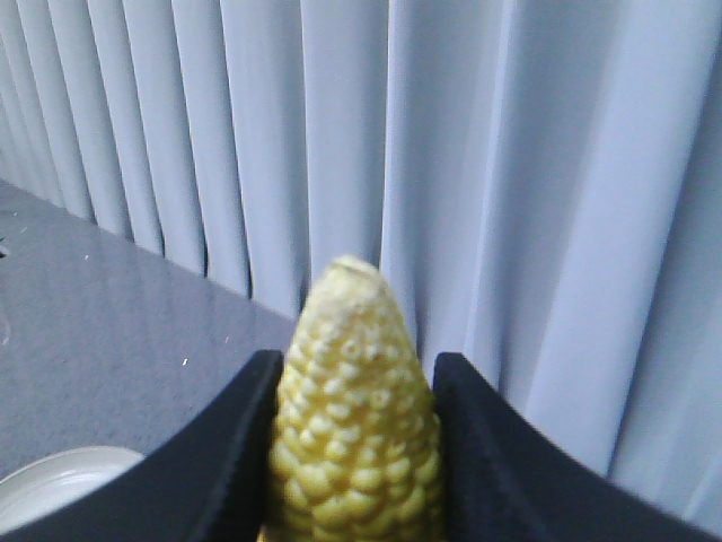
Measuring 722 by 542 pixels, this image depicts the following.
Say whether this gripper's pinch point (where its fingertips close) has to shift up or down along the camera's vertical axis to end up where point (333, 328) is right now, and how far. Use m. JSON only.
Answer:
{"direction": "up", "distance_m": 0.017}

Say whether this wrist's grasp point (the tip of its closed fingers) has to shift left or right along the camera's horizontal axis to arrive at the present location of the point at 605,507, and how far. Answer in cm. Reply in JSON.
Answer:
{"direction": "right", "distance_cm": 2.9}

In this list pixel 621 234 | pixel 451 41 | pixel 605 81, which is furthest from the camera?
pixel 451 41

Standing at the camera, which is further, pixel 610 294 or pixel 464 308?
pixel 464 308

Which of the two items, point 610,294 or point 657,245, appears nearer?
point 657,245

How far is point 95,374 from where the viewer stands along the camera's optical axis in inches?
30.39

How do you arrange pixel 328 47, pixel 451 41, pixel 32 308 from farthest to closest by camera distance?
pixel 32 308 → pixel 328 47 → pixel 451 41

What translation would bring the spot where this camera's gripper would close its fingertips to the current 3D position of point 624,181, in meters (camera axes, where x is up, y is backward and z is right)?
(0.095, -0.374, 0.232)

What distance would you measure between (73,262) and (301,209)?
0.55 meters

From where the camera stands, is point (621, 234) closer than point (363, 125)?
Yes

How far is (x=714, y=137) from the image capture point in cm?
44.3

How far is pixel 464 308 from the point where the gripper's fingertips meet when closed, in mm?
586

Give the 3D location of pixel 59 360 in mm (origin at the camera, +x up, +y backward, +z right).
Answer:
(-150, -803, -426)

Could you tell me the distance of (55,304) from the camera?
3.115ft

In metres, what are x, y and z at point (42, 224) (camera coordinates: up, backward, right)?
(0.070, -1.270, -0.713)

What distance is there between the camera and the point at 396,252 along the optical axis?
696mm

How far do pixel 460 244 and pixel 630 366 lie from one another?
22.0cm

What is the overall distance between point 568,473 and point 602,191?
48.6cm

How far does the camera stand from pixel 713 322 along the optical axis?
1.662 ft

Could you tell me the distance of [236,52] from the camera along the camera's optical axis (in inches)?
29.71

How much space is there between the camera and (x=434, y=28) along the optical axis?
569mm

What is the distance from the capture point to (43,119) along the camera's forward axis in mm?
1206

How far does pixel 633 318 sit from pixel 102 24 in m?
0.89

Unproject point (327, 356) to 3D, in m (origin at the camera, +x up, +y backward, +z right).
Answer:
(-0.017, -0.094, -0.005)

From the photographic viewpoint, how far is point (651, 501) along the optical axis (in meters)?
0.60

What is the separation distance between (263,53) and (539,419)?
56.8cm

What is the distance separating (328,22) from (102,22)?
485 mm
